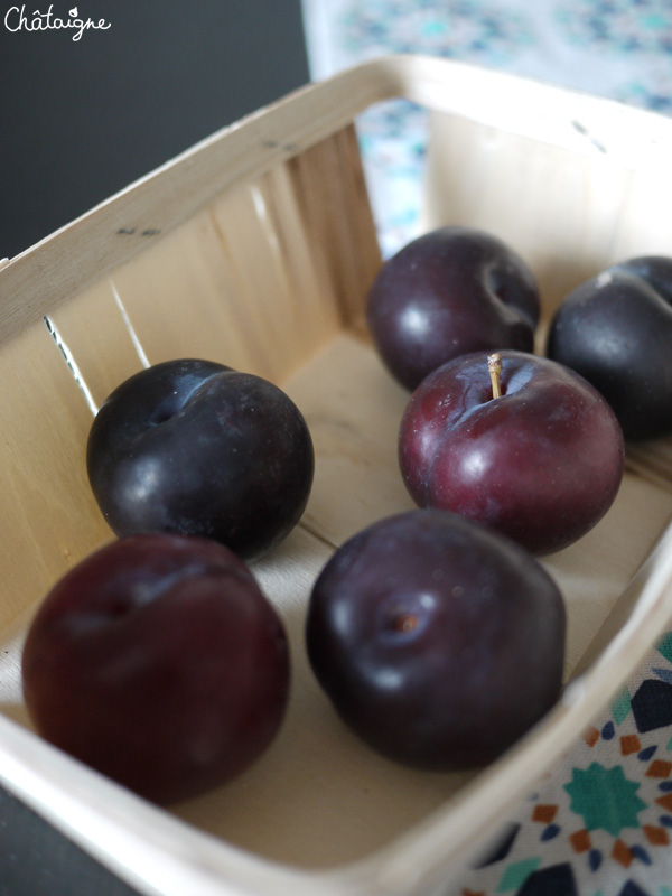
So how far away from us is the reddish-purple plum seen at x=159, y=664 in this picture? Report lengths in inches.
9.2 in or so.
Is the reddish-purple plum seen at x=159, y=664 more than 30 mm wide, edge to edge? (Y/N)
Y.
